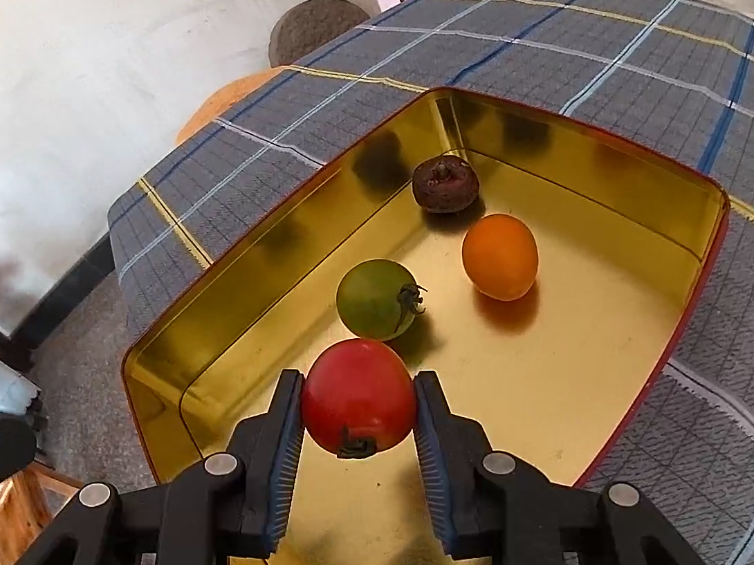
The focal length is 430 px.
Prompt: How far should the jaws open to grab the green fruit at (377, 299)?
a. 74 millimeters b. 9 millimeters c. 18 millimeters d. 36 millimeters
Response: d

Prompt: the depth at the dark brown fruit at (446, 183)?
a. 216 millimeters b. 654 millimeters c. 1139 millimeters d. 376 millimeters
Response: a

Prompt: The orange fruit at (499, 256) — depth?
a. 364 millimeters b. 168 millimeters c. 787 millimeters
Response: b

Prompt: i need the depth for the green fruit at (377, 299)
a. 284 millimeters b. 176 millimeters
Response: b

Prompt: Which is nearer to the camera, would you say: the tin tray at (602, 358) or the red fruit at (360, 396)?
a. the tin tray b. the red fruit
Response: b

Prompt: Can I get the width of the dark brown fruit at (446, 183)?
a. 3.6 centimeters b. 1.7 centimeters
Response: a

